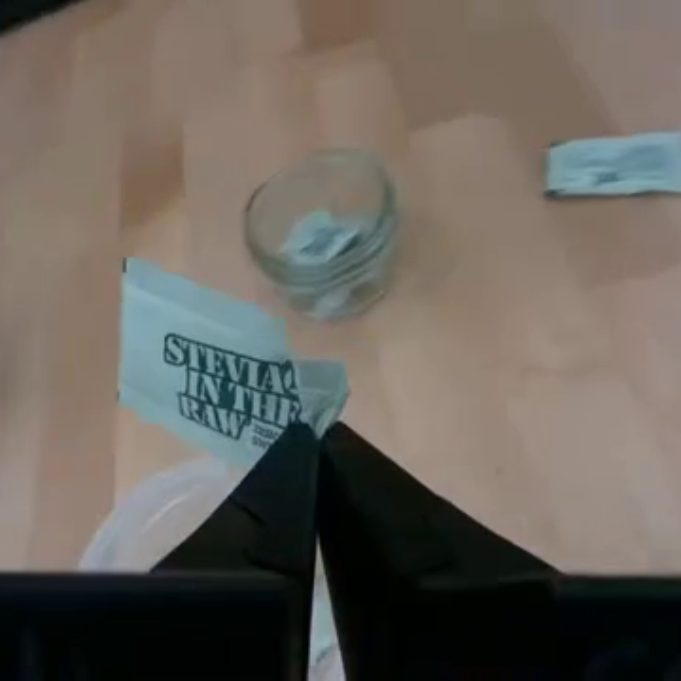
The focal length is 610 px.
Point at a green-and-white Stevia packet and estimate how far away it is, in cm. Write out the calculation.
Pixel: (214, 381)
Edges: (122, 326), (328, 424)
Size in pixels = √((328 − 122)² + (424 − 326)²) = 228 px
Actual size ≈ 4.3 cm
Distance = focal length × actual size / size in pixels = 610 × 4.3 / 228 = 11.5 cm
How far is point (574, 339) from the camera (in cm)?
26.1
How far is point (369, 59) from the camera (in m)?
0.39
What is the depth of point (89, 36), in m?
0.53
